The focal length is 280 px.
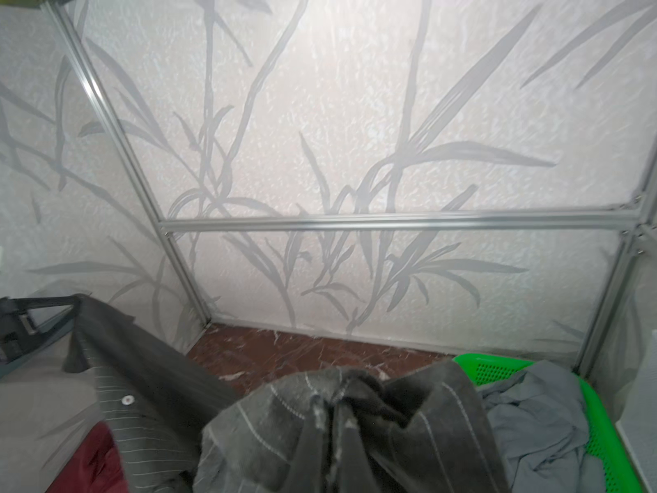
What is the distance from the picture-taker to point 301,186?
716 mm

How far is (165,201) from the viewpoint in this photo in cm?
88.8

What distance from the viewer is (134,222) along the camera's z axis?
86.4 cm

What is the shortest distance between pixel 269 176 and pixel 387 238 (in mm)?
343

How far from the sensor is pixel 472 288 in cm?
70.6

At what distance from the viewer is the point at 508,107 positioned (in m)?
0.51

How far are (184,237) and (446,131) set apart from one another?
84.4 cm

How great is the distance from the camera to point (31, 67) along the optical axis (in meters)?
0.64

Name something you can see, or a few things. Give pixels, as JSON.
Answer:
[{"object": "striped cloth", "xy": [283, 436]}]

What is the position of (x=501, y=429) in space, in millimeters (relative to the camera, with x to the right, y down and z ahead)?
(349, 347, 561)

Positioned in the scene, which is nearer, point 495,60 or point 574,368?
point 495,60

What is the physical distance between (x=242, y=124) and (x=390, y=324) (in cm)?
66.7

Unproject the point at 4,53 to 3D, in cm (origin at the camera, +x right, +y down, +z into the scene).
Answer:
(-70.9, -39.6, 60.1)

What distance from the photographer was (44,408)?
66.5 centimetres

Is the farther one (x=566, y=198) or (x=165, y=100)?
(x=165, y=100)

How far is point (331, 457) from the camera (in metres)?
0.08

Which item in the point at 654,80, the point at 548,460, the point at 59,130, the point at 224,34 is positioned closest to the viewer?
the point at 654,80

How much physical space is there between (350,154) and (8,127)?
0.76 m
